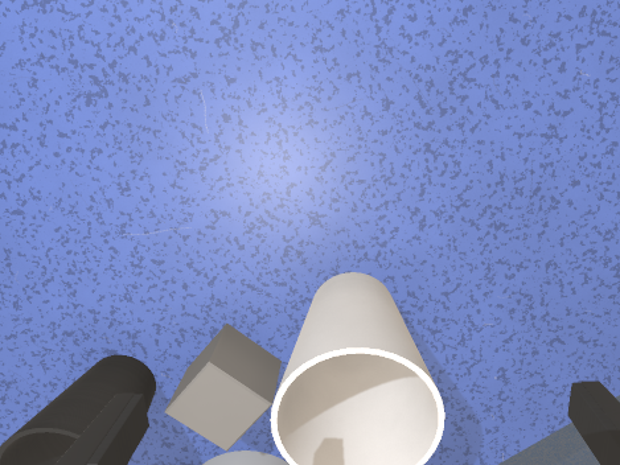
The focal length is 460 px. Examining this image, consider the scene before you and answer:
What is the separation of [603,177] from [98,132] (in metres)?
0.32

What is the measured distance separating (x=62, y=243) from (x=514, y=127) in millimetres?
306

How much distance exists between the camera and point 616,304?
1.026ft

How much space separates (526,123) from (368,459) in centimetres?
21.8

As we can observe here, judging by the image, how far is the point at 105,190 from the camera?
0.31 m

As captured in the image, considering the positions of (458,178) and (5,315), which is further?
(5,315)

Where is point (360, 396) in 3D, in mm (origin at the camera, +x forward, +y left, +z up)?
(287, -32, -102)

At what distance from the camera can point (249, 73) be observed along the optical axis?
280 mm

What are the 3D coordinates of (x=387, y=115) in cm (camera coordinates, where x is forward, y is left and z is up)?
(28.2, -4.9, 7.3)

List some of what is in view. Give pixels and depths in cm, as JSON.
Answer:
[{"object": "cube", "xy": [226, 389], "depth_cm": 29.6}, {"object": "cup", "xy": [356, 395], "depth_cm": 28.8}]

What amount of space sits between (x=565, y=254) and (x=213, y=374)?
245 millimetres

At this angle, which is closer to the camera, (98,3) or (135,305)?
(98,3)

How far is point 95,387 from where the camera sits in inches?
12.14

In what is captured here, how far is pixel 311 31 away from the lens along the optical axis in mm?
270

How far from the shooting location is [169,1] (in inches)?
10.66

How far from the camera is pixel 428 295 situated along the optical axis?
1.049ft

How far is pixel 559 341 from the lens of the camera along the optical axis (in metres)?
0.33
